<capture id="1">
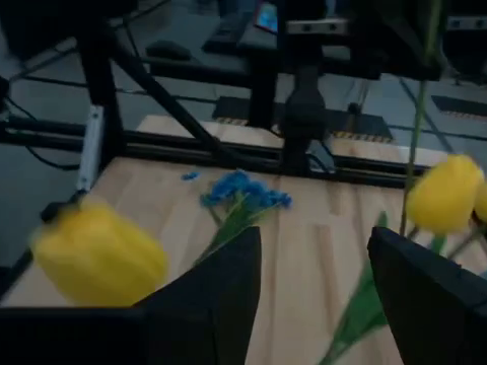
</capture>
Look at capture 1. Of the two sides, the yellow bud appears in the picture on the right.
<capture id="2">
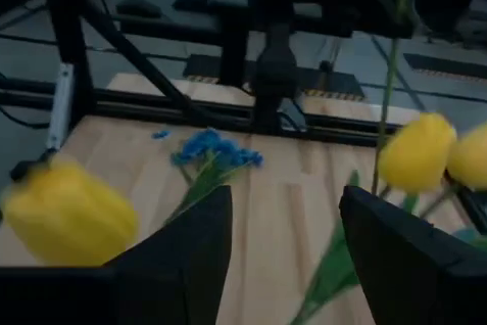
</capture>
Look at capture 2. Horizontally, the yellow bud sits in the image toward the right.
